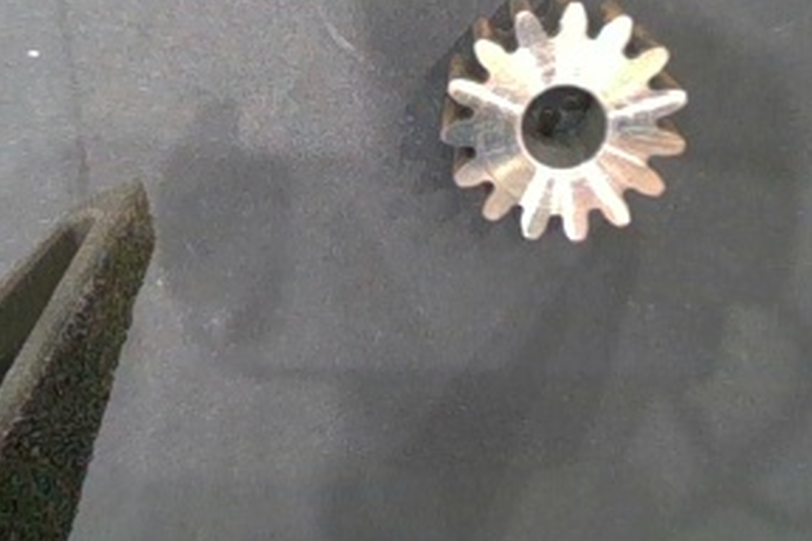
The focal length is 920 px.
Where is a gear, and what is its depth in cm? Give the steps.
Position in the image: (559, 131)
Endpoints: (558, 214), (572, 0)
Size in the image = √((572 − 558)² + (214 − 0)²) = 214 px
Physical size ≈ 3.7 cm
Distance from the camera = focal length × physical size ÷ size in the image = 920 × 3.7 ÷ 214 = 15.9 cm
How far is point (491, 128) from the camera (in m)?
0.160
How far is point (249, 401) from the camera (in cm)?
21.2
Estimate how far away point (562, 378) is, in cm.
20.6
